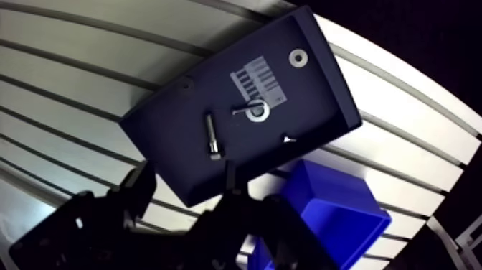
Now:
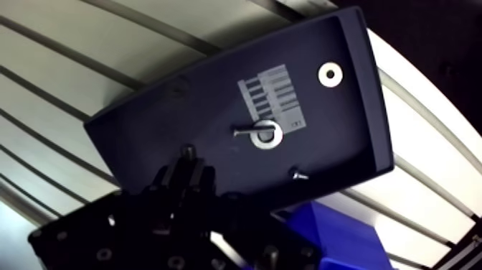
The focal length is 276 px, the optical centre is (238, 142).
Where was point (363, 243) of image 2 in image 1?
[351, 190]
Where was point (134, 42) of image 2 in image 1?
[148, 55]
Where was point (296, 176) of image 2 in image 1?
[286, 140]
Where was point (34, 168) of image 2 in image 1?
[74, 168]
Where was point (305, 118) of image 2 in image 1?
[285, 93]
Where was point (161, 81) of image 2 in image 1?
[173, 81]
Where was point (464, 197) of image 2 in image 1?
[444, 146]
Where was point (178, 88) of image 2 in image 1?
[186, 85]
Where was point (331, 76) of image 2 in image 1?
[299, 59]
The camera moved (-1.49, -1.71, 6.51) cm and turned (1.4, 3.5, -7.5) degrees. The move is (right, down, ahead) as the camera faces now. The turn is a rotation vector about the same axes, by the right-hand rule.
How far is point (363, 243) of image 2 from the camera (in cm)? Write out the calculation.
Match in image 1: (351, 190)
Lens distortion: too large to triangulate
Depth ~ 21.5 cm
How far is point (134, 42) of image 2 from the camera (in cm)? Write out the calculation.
Match in image 1: (148, 55)
Lens distortion: too large to triangulate
Depth ~ 18.7 cm
